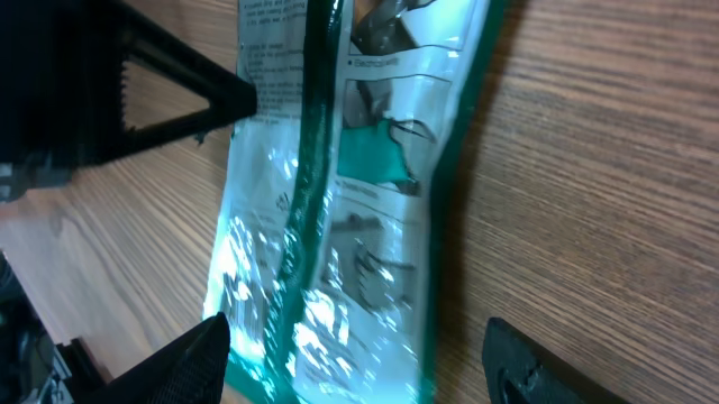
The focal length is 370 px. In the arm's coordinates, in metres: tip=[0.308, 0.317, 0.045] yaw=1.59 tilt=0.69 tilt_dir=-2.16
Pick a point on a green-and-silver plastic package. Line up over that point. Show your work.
Green-and-silver plastic package: pixel (365, 67)
Going straight down, the gripper lands at: (424, 292)
Gap right in the image ≈ -0.024 m
Gap up in the image ≈ 0.083 m
Image right, in the arm's axes = (cos(yaw), sin(yaw)) = (cos(1.59), sin(1.59)) = (-0.019, 1.000)
Image up, in the arm's axes = (-sin(yaw), cos(yaw)) = (-1.000, -0.019)
Move = gap right × image right + gap up × image up = -0.024 × (-0.019, 1.000) + 0.083 × (-1.000, -0.019) = (-0.083, -0.026) m
Goal = tip + move = (0.308, 0.317) + (-0.083, -0.026) = (0.225, 0.291) m
Length of the move = √((-0.083)² + (-0.026)²) = 0.087 m
Lined up before the move (within 0.02 m)? 0.087 ≥ 0.02, so no
